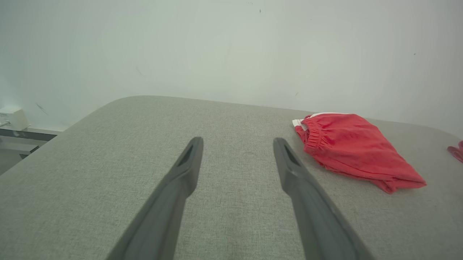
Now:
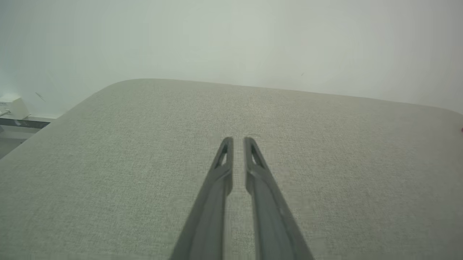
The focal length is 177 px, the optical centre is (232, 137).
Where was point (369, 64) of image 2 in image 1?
[359, 85]
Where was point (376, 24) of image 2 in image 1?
[364, 49]
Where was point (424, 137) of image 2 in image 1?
[410, 156]
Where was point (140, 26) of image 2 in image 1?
[145, 47]
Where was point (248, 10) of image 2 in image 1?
[246, 35]
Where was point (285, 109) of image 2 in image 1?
[279, 128]
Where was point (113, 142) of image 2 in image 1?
[117, 159]
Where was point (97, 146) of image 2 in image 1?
[101, 162]
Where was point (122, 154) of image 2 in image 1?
[125, 170]
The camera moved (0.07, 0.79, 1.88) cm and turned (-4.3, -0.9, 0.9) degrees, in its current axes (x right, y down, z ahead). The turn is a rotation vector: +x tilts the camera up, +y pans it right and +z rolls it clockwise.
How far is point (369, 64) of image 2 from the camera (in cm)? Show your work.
Same point in image 1: (359, 85)
Lens distortion: small
Corrected for the turn = (359, 85) rotated by (4.3, 0.9, -0.9) degrees = (366, 67)
Disparity in x = 366 - 369 = -3 px, too small to triangulate
Estimated depth ≈ 59.6 cm
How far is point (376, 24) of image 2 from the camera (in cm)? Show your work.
Same point in image 1: (364, 49)
Lens distortion: too large to triangulate
Estimated depth ≈ 52.8 cm
